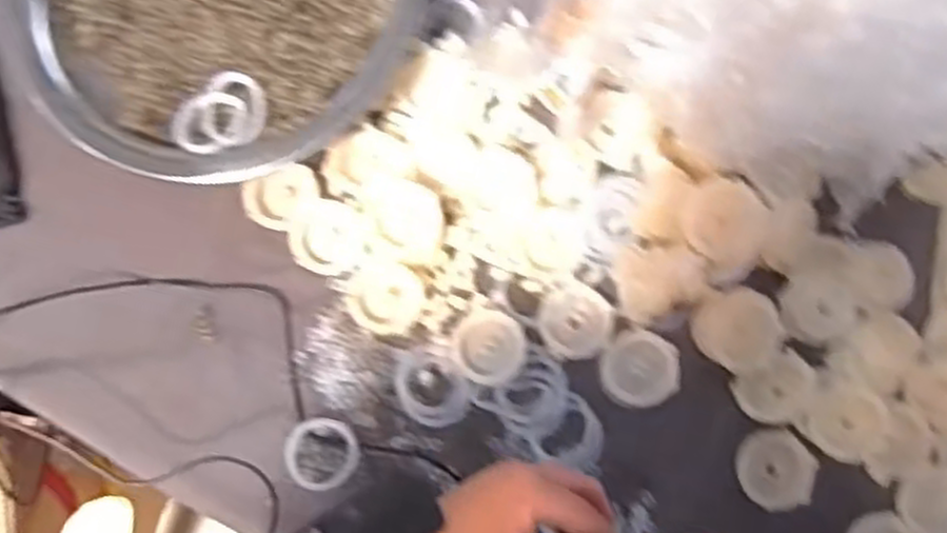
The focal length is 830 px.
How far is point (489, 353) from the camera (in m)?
0.610
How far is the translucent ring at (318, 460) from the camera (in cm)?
61.6
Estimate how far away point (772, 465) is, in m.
0.598
